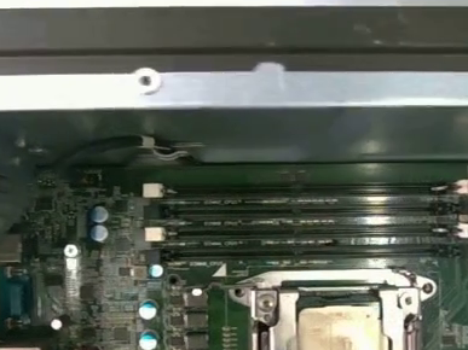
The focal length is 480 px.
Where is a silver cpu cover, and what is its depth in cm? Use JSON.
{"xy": [335, 334], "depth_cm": 22.9}
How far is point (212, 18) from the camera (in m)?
0.09
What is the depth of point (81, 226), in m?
0.24
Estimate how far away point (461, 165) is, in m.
0.23
